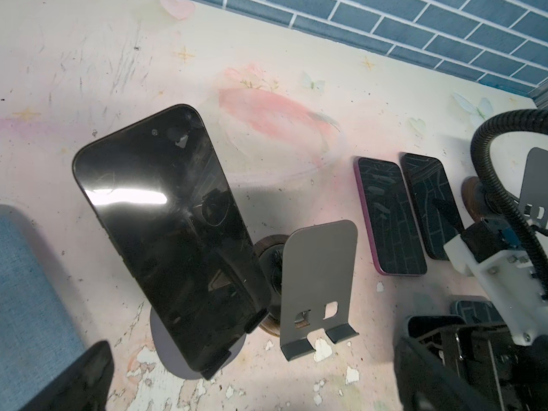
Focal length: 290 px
Gust hitting the black phone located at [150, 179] on its outward-facing side: would it move left or right in the photo?
right
If you were aiming the camera, would you swing it right or left to put the black phone dead centre?
left
